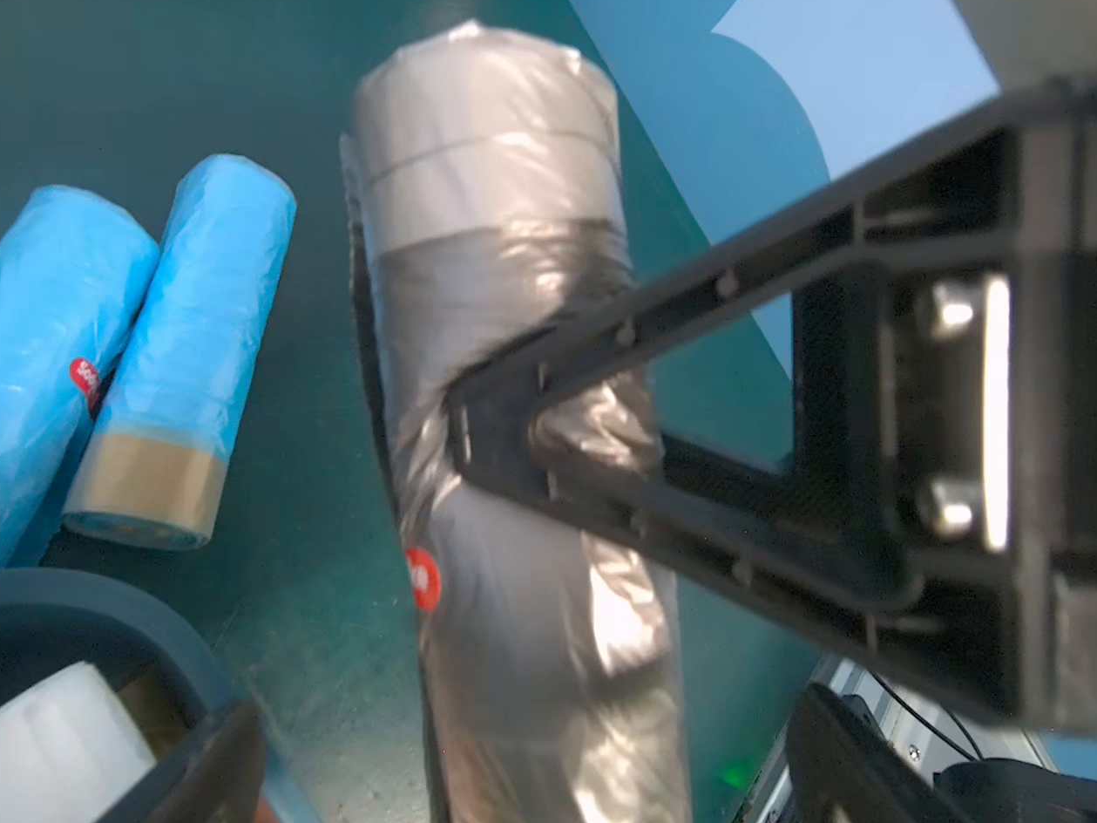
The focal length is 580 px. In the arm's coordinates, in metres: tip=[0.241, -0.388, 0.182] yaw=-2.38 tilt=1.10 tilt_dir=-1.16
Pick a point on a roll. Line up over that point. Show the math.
Roll: at (144, 498)
Going straight down, the gripper lands at: (518, 697)
Offset right in the picture ≈ -0.058 m
Offset up in the picture ≈ 0.055 m
Picture right, in the arm's axes = (cos(yaw), sin(yaw)) = (cos(-2.38), sin(-2.38)) = (-0.724, -0.690)
Picture up, in the arm's axes = (-sin(yaw), cos(yaw)) = (0.690, -0.724)
Move = offset right × picture right + offset up × picture up = -0.058 × (-0.724, -0.690) + 0.055 × (0.690, -0.724) = (0.080, 0.000) m
Target = tip + move = (0.241, -0.388) + (0.080, 0.000) = (0.321, -0.388) m
Distance to move = √(0.080² + 0.000²) = 0.080 m
Lined up already (within 0.02 m)? 0.080 ≥ 0.02, so no
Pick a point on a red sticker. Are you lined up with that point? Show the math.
Red sticker: at (423, 571)
Going straight down, the gripper lands at: (518, 697)
Offset right in the picture ≈ -0.015 m
Offset up in the picture ≈ 0.017 m
Picture right, in the arm's axes = (cos(yaw), sin(yaw)) = (cos(-2.38), sin(-2.38)) = (-0.724, -0.690)
Picture up, in the arm's axes = (-sin(yaw), cos(yaw)) = (0.690, -0.724)
Move = offset right × picture right + offset up × picture up = -0.015 × (-0.724, -0.690) + 0.017 × (0.690, -0.724) = (0.023, -0.002) m
Target = tip + move = (0.241, -0.388) + (0.023, -0.002) = (0.264, -0.390) m
Distance to move = √(0.023² + (-0.002)²) = 0.023 m
Lined up (within 0.02 m)? 0.023 ≥ 0.02, so no
